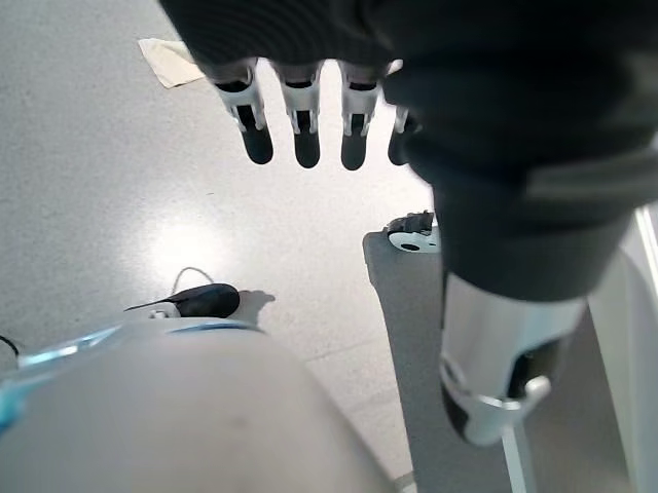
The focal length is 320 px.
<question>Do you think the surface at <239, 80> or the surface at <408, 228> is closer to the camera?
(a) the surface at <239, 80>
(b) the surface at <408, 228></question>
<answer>a</answer>
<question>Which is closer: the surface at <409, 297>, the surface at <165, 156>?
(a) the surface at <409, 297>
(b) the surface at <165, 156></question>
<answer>b</answer>
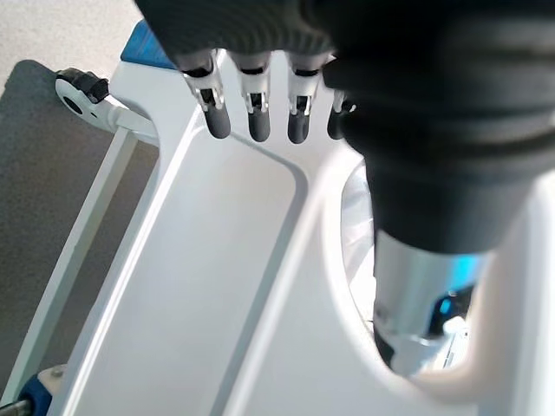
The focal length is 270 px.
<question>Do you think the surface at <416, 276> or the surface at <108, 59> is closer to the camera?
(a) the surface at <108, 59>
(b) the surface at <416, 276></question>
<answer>b</answer>
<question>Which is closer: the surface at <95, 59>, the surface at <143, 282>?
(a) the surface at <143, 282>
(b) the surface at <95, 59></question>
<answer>a</answer>
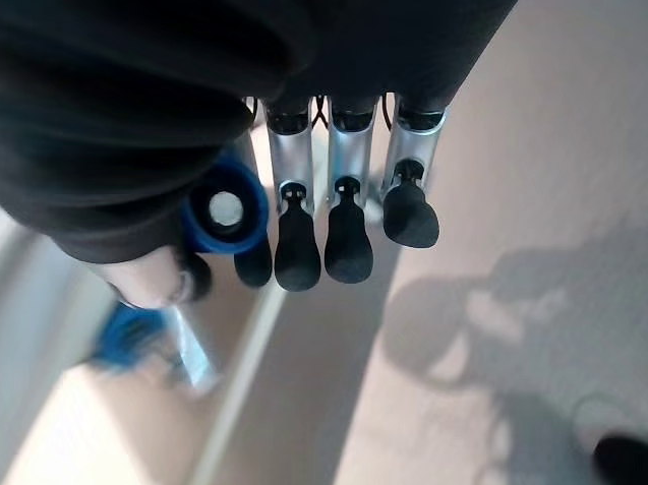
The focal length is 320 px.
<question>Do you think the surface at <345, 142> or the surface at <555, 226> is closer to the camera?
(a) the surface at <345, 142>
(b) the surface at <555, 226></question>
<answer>a</answer>
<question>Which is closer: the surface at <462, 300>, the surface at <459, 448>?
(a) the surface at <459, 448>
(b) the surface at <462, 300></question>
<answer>a</answer>
